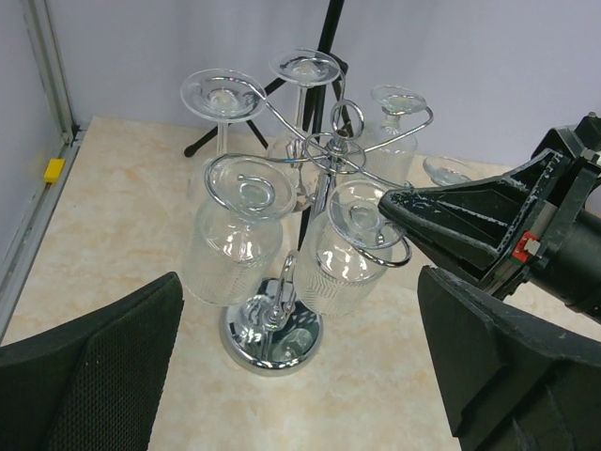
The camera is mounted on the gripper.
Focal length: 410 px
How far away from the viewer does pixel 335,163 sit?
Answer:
33.8 cm
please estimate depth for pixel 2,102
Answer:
57.9 cm
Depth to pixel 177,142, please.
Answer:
80.2 cm
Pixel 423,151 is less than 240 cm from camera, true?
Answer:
yep
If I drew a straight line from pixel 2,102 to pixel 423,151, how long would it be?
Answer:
80.7 cm
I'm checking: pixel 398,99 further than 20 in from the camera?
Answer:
nope
